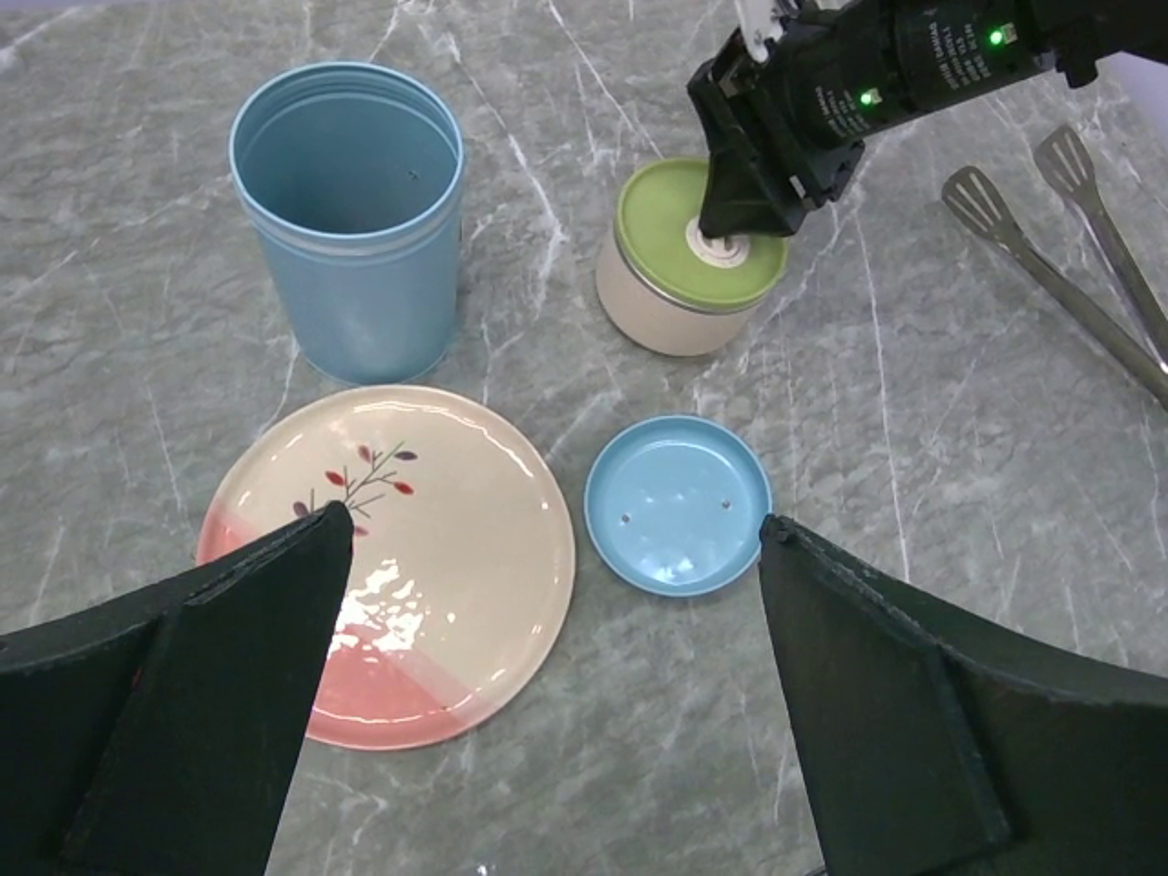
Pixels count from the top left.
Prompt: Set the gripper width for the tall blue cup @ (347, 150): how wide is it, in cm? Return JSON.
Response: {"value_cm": 9.6}

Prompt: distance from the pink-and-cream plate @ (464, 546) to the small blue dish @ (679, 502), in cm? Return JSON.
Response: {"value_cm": 13.7}

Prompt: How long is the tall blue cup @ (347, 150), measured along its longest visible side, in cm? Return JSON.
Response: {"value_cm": 18.0}

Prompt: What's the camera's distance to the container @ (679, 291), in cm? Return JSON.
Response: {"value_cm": 43.7}

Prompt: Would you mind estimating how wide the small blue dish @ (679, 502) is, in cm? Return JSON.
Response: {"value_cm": 11.4}

